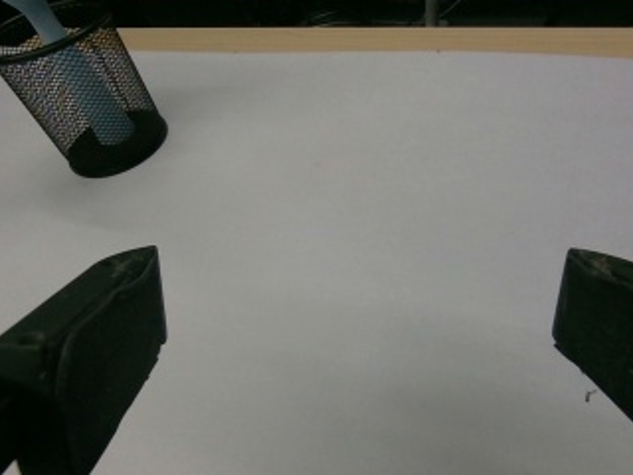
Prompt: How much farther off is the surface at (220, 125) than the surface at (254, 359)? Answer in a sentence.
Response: The surface at (220, 125) sits 137 mm further back.

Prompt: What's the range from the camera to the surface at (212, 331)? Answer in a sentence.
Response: The surface at (212, 331) sits about 223 mm away.

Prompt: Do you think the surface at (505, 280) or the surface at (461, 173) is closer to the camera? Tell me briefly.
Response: The surface at (505, 280).

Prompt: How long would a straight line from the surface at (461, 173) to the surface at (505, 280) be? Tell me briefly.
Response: About 81 mm, straight-line.

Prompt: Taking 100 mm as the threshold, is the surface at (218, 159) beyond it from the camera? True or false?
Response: True.

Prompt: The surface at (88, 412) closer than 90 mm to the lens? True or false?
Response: True.

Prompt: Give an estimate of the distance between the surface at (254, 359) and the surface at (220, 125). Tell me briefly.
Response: approx 208 mm

